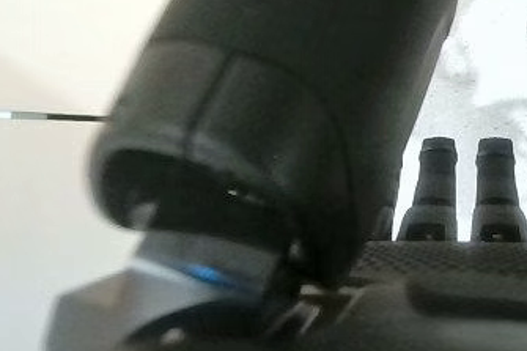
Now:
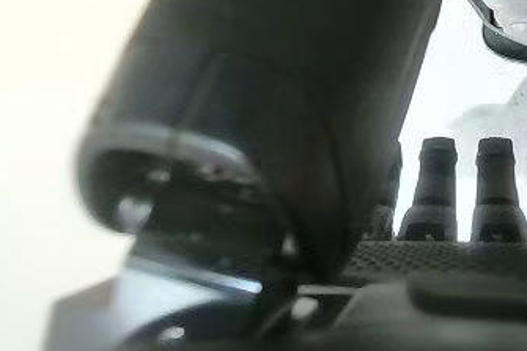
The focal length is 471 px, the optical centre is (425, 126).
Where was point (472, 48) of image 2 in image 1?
[513, 26]
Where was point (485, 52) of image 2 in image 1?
[523, 35]
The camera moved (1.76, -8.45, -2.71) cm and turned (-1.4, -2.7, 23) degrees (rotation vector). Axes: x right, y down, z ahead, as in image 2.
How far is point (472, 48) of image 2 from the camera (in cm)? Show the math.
Same point in image 1: (513, 26)
Lens distortion: small
With the camera's turn undone = (513, 26) rotated by (1.4, 2.7, -23) degrees = (487, -18)
Shift in y = -18 - 48 = -66 px
Pixels from centre = -18 - 126 = -144 px
Depth = (focal length × move down - pixels from centre × move ahead) / shift = (471 × (-8.45) - (-144) × (-2.71)) / (-66) = (-3979.95 - 390.24) / (-66) = -4370.19 / (-66) = 66.2 cm
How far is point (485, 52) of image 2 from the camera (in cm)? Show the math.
Same point in image 1: (523, 35)
Lens distortion: small
With the camera's turn undone = (523, 35) rotated by (1.4, 2.7, -23) degrees = (500, -14)
Shift in y = -14 - 52 = -66 px
Pixels from centre = -14 - 126 = -140 px
Depth = (focal length × move down - pixels from centre × move ahead) / shift = (471 × (-8.45) - (-140) × (-2.71)) / (-66) = (-3979.95 - 379.4) / (-66) = -4359.35 / (-66) = 66.1 cm
